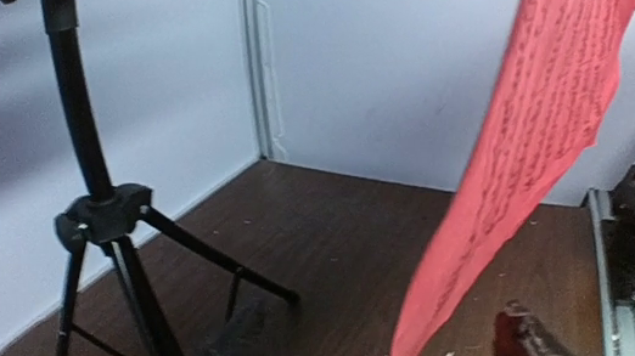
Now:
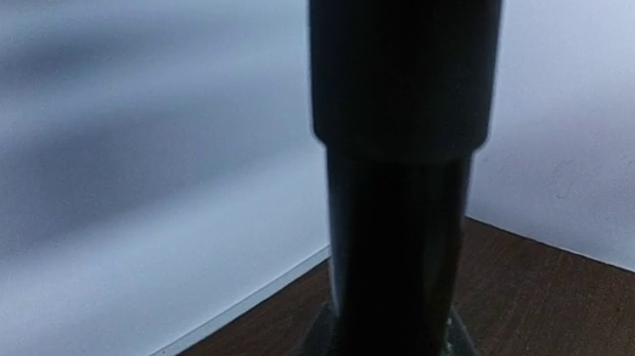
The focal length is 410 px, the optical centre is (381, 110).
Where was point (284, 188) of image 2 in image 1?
[144, 154]
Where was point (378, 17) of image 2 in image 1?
[74, 5]
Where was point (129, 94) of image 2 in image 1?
[25, 89]
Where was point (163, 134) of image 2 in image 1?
[51, 116]
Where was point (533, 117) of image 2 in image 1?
[340, 77]
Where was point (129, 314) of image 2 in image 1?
[40, 259]
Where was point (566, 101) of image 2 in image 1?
[362, 60]
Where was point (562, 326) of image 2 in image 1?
[372, 233]
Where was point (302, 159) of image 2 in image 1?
[155, 131]
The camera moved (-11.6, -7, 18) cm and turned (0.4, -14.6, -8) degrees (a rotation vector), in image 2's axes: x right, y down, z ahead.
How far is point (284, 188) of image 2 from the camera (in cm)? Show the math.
Match in image 1: (144, 154)
Lens distortion: too large to triangulate
Depth ~ 53.3 cm
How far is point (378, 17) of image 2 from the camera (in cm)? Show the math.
Match in image 1: (74, 5)
Lens distortion: too large to triangulate
Depth ~ 4.8 cm
